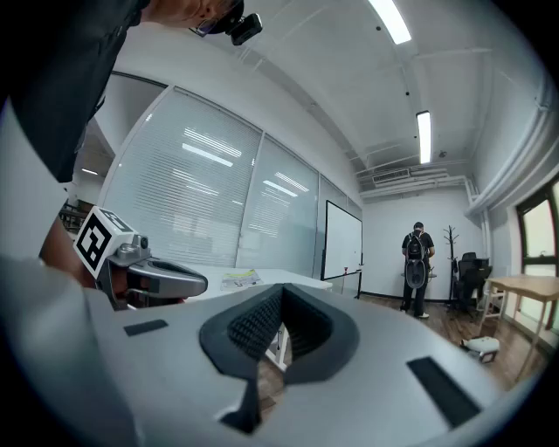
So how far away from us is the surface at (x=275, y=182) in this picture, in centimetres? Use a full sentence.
The surface at (x=275, y=182) appears at a camera distance of 137.7 centimetres.
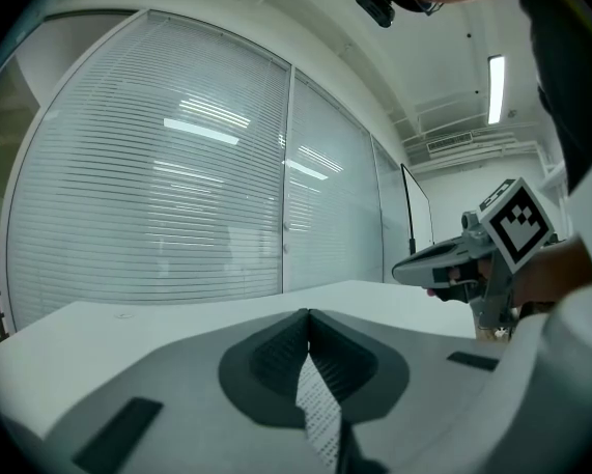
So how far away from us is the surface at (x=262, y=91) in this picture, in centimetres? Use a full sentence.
The surface at (x=262, y=91) appears at a camera distance of 64.2 centimetres.
